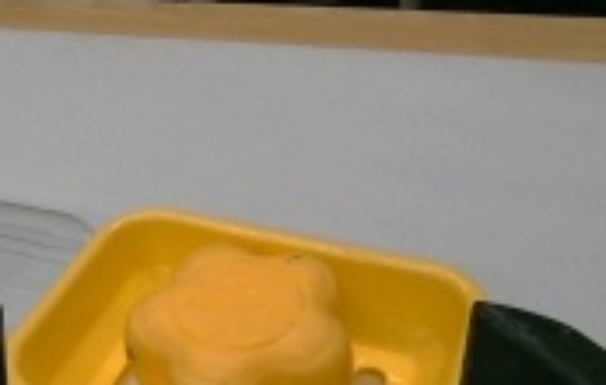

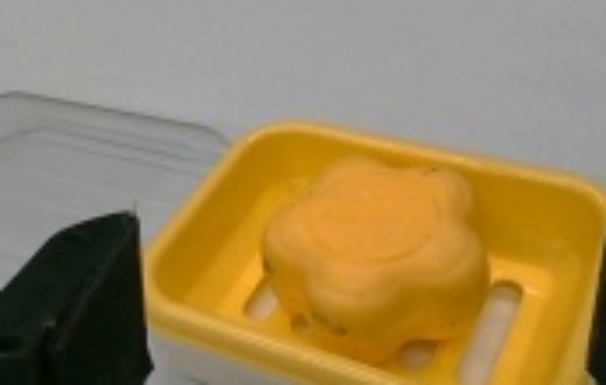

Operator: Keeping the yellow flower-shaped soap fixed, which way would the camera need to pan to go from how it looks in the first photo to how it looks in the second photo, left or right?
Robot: left
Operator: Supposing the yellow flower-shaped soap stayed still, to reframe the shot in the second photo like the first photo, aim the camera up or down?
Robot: up
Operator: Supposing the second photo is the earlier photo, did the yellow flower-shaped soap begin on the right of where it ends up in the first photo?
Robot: yes
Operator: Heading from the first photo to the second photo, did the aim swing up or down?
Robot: down
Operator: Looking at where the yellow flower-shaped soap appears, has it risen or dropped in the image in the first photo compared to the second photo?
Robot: dropped
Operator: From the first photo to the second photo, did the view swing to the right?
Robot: no
